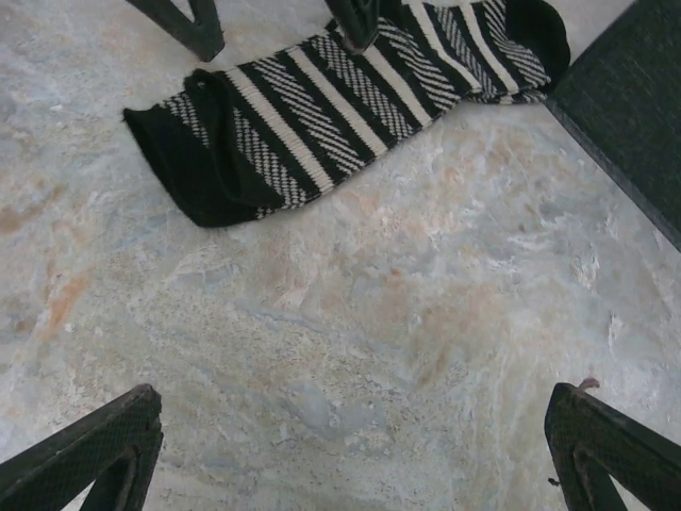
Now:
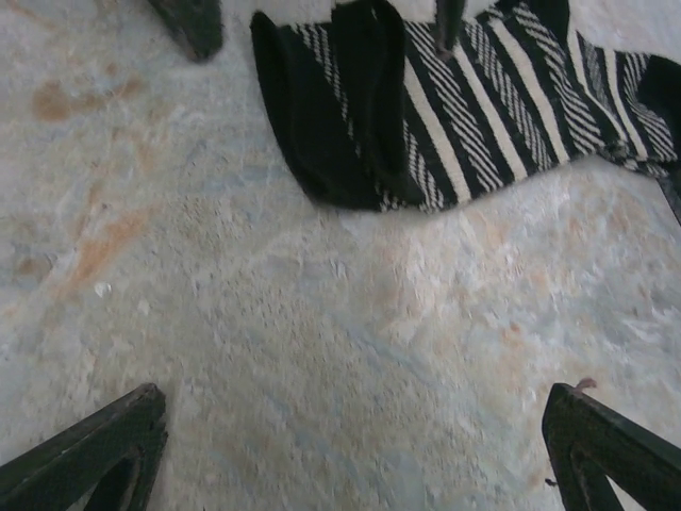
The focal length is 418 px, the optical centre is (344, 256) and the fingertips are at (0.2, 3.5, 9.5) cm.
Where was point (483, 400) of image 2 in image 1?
[371, 333]
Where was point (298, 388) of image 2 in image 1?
[216, 356]
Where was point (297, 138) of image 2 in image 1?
[179, 188]
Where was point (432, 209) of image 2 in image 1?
[295, 205]
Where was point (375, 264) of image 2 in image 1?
[262, 258]
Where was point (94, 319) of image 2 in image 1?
[69, 346]
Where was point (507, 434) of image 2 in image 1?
[396, 353]
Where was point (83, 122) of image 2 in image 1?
[31, 226]
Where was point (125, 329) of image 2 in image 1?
[90, 347]
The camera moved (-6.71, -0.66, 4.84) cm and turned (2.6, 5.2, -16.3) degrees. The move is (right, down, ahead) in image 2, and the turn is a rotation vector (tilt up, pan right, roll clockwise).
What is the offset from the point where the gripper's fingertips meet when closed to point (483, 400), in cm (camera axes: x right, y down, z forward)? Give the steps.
Match in image 1: (371, 333)
Lens distortion: small
Without the rotation = (371, 333) rotated by (-2.6, -5.2, 16.3) degrees = (308, 352)
Shift in x = 308 - 483 = -175 px
Pixels from centre = 308 - 344 = -36 px
Depth = (focal length · move right - pixels from centre · move ahead) / shift = (418 · (-6.71) - (-36) · 4.84) / (-175) = (-2804.78 - (-174.24)) / (-175) = -2630.54 / (-175) = 15.0 cm
Right of the camera = (x - centre x) · depth / focal length = (483 - 344) · 15.0 / 418 = 5.0 cm
Down from the camera = (y - centre y) · depth / focal length = (400 - 256) · 15.0 / 418 = 5.2 cm
Offset = (right, down, depth) - fingertips = (5.0, 5.2, 15.0) - (0.2, 3.5, 9.5) = (4.8, 1.7, 5.5) cm
Is that point where the fingertips would close? no
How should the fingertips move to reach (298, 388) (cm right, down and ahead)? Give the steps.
Match in image 1: (216, 356)
Lens distortion: small
Without the rotation = (216, 356) rotated by (-2.6, -5.2, 16.3) degrees = (145, 332)
Shift in x = 145 - 298 = -153 px
Pixels from centre = 145 - 344 = -199 px
Depth = (focal length · move right - pixels from centre · move ahead) / shift = (418 · (-6.71) - (-199) · 4.84) / (-153) = (-2804.78 - (-963.16)) / (-153) = -1841.62 / (-153) = 12.0 cm
Right of the camera = (x - centre x) · depth / focal length = (298 - 344) · 12.0 / 418 = -1.3 cm
Down from the camera = (y - centre y) · depth / focal length = (388 - 256) · 12.0 / 418 = 3.8 cm
Offset = (right, down, depth) - fingertips = (-1.3, 3.8, 12.0) - (0.2, 3.5, 9.5) = (-1.5, 0.3, 2.5) cm
Is that point where the fingertips would close? no
